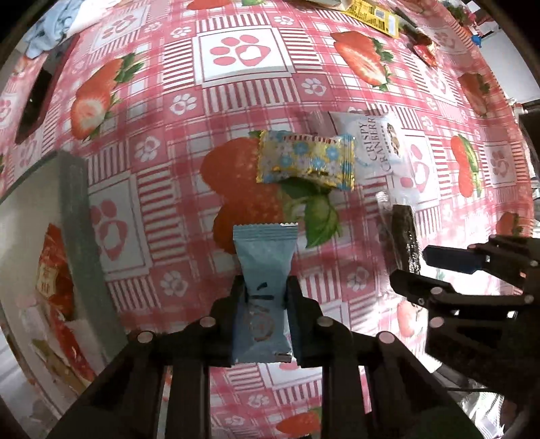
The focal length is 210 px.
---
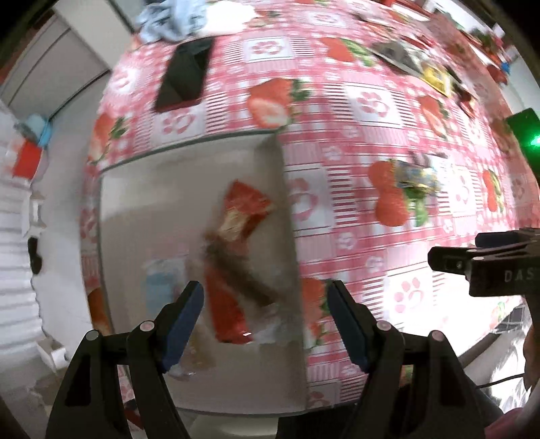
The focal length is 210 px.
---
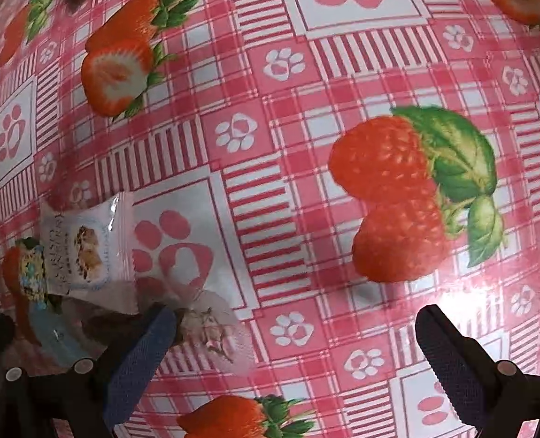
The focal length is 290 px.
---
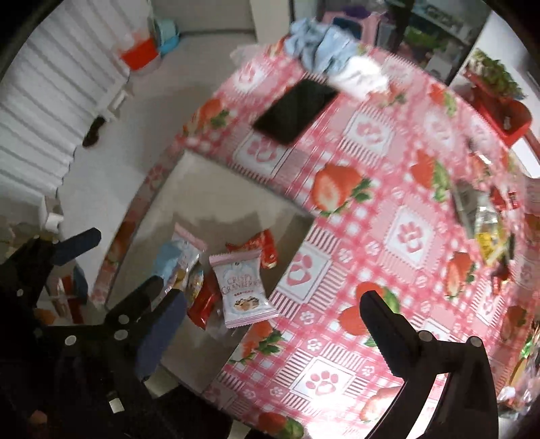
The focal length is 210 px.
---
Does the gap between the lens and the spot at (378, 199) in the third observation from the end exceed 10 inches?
no
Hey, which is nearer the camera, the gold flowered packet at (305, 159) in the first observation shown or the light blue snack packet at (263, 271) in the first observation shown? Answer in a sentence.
Pretty sure it's the light blue snack packet.
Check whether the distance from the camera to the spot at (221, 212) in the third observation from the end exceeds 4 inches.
yes
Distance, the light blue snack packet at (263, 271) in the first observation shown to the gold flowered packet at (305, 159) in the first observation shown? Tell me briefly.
approx 3.1 inches
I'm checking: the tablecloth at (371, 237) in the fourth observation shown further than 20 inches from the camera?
no
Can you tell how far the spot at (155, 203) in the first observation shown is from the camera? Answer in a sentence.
That's 5.0 inches.
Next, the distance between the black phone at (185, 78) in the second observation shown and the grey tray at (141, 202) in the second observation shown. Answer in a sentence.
My estimate is 7.3 inches.
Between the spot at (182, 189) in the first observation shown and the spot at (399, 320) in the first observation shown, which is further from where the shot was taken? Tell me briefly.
Farther: the spot at (399, 320) in the first observation shown
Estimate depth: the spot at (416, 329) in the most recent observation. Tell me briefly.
9.2 inches, roughly.
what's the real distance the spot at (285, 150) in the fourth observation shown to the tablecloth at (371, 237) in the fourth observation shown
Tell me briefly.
About 6.9 inches.
